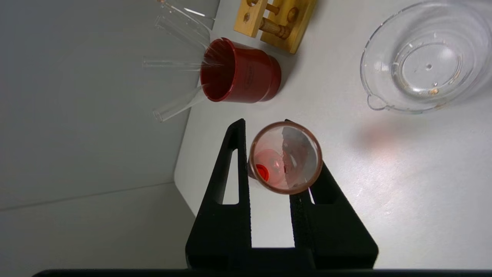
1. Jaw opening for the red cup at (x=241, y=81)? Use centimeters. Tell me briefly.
The real width of the red cup at (x=241, y=81) is roughly 7.3 centimeters.
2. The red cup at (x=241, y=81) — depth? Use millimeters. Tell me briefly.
The camera is separated from the red cup at (x=241, y=81) by 305 millimeters.
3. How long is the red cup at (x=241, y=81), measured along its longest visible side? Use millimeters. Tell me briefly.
The estimate for the length of the red cup at (x=241, y=81) is 113 millimeters.
